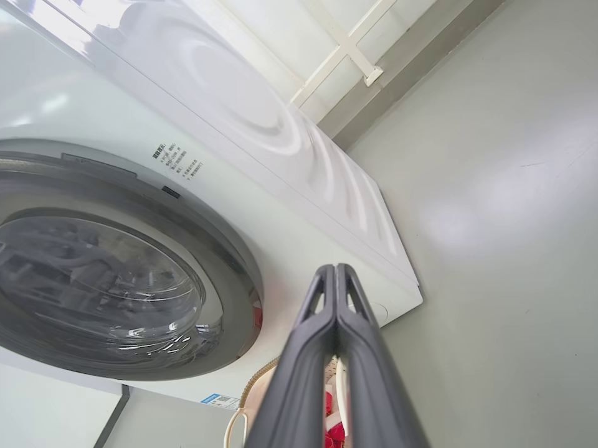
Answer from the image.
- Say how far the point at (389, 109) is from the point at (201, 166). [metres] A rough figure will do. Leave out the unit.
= 0.97
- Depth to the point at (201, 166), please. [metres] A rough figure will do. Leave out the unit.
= 0.38
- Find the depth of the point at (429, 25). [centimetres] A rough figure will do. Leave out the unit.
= 110
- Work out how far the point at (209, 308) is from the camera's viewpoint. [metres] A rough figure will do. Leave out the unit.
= 0.50
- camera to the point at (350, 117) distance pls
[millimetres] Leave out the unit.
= 1197
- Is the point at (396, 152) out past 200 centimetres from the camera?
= No.
